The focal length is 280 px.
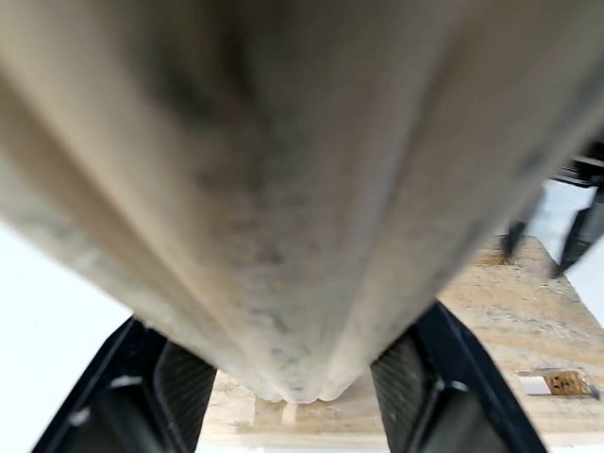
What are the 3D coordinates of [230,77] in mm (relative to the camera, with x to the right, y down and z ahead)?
(-8, -19, 33)

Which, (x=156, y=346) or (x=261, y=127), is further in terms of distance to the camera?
(x=156, y=346)

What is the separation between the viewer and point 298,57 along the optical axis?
0.03 meters

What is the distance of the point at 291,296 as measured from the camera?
0.05 metres

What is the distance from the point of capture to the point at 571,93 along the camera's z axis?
3.4 centimetres

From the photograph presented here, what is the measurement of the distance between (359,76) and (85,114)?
0.112 ft

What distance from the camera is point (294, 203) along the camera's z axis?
0.04m

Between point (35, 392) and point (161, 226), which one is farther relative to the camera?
point (35, 392)

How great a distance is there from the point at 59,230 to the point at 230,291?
0.03 m

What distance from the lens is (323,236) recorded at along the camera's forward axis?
44 millimetres

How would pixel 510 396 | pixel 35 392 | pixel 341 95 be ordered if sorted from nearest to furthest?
pixel 341 95
pixel 510 396
pixel 35 392

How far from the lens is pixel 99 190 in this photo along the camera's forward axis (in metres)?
0.04

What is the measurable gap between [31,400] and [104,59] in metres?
0.21

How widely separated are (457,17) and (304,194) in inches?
1.04

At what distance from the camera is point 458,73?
34 millimetres

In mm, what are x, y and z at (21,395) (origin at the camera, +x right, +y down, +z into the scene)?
(-157, 86, 156)

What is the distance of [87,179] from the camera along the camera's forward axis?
0.04 metres

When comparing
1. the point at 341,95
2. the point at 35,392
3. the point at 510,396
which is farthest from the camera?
the point at 35,392

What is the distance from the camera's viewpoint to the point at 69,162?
0.128 ft

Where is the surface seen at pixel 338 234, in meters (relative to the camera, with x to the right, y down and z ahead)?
(0.006, -0.001, 0.044)

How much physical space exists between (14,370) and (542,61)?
257 millimetres

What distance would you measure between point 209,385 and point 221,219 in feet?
0.18

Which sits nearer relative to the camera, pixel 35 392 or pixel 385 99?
pixel 385 99
